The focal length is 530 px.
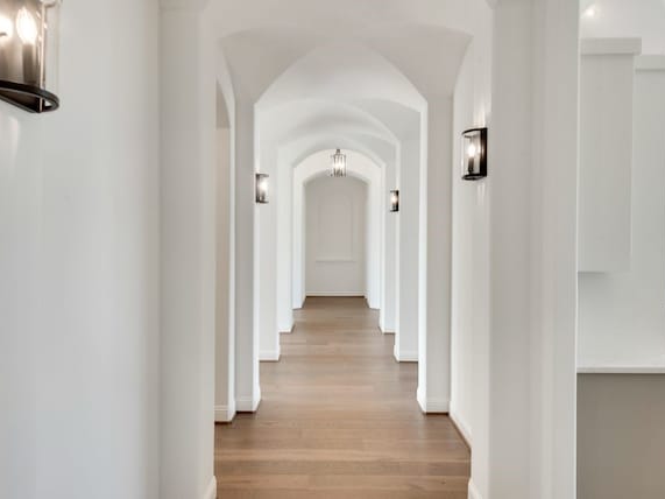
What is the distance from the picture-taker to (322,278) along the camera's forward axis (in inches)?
511

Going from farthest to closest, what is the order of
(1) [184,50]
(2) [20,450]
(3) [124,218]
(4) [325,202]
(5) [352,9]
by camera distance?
(4) [325,202] > (5) [352,9] > (1) [184,50] > (3) [124,218] > (2) [20,450]

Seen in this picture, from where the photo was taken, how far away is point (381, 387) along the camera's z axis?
197 inches

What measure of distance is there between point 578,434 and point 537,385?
1.10ft

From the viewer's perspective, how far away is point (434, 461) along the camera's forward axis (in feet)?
11.0

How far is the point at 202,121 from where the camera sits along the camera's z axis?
8.39ft

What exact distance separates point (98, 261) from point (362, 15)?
2.20 meters

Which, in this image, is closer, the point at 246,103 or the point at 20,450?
the point at 20,450

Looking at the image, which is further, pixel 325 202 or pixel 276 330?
pixel 325 202

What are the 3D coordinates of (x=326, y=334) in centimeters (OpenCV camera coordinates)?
(-9, 124, 778)

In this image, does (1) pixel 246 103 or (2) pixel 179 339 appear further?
(1) pixel 246 103

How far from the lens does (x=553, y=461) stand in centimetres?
230

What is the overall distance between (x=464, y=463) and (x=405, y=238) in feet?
10.7

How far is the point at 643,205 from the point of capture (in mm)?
2688

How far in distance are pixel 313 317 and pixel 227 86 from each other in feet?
20.1

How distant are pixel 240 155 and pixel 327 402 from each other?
2.18 meters

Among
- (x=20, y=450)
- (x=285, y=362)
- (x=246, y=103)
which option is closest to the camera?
(x=20, y=450)

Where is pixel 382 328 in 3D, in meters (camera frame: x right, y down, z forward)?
(0.75, 1.18, 7.96)

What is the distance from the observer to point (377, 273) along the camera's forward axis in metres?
10.5

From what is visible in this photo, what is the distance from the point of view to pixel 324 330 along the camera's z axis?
26.5 ft

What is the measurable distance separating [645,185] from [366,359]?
4.00m

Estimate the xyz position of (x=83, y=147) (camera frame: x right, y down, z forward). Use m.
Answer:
(-0.80, -0.33, 1.71)

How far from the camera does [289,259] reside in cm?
817
